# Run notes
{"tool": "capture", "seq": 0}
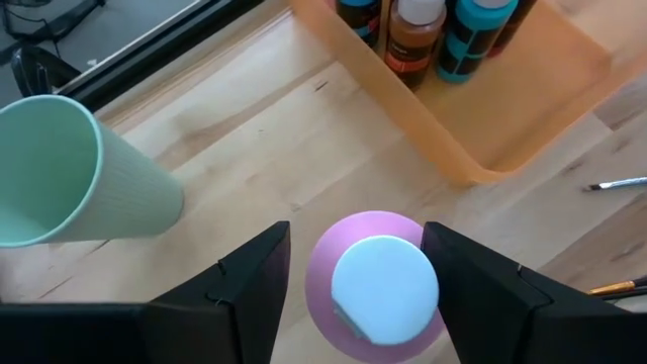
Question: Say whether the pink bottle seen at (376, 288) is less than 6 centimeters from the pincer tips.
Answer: Yes

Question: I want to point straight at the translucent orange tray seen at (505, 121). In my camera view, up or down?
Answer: up

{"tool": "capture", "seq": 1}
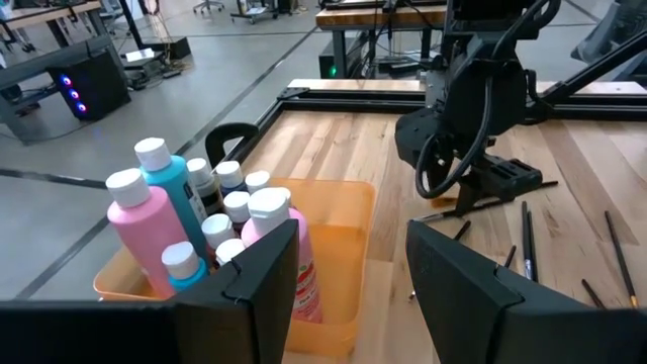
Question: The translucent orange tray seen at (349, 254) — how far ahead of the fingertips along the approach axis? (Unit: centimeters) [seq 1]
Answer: 24.3

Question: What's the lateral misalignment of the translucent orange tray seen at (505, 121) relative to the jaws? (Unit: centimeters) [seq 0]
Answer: 12.7 right

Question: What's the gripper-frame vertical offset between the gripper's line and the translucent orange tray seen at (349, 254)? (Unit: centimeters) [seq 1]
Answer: 15.6 down

